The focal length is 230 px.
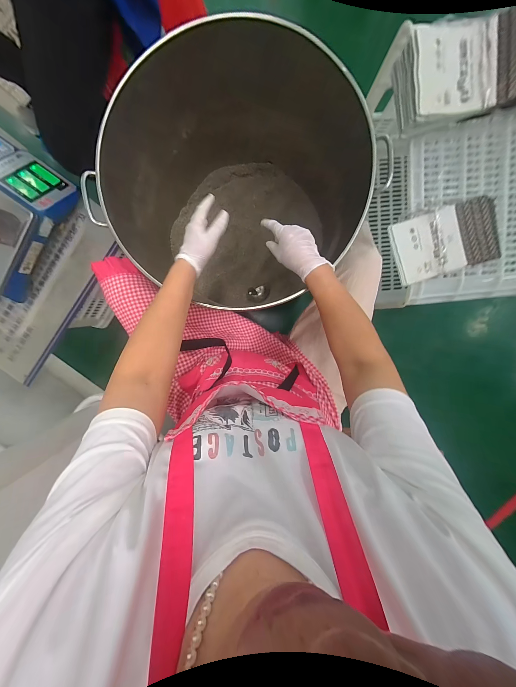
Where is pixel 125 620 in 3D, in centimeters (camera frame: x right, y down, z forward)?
(-8.3, 17.4, 14.7)

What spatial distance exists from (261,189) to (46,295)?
76.8 centimetres

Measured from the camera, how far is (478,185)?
21.05 inches

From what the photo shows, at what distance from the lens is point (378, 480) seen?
0.21 m

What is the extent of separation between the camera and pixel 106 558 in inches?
6.60

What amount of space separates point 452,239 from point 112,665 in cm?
79.2

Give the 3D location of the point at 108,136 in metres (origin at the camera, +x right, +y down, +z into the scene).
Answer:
(-0.285, -0.394, 0.446)

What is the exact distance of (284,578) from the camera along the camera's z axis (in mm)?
167

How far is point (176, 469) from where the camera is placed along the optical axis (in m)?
0.23

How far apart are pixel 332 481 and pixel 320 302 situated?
28.5 cm

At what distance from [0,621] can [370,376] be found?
0.39 meters

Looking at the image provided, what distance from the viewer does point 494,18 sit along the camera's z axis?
44.2 cm

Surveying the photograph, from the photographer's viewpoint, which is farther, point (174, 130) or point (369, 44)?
point (369, 44)

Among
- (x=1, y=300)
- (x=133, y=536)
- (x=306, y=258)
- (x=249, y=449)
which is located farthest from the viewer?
(x=1, y=300)

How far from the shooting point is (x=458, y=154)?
0.53 meters

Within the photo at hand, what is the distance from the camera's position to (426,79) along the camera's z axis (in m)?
0.45

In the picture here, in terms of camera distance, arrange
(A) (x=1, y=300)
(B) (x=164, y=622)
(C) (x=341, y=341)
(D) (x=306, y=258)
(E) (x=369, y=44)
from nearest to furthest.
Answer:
1. (B) (x=164, y=622)
2. (C) (x=341, y=341)
3. (D) (x=306, y=258)
4. (A) (x=1, y=300)
5. (E) (x=369, y=44)

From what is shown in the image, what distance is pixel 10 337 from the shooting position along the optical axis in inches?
26.14

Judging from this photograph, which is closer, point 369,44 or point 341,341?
point 341,341

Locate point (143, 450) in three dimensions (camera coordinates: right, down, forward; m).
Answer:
(-0.126, 0.118, 0.258)

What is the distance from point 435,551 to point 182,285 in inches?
16.75

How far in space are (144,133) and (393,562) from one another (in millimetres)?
796

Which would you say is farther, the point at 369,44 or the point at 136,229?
the point at 369,44
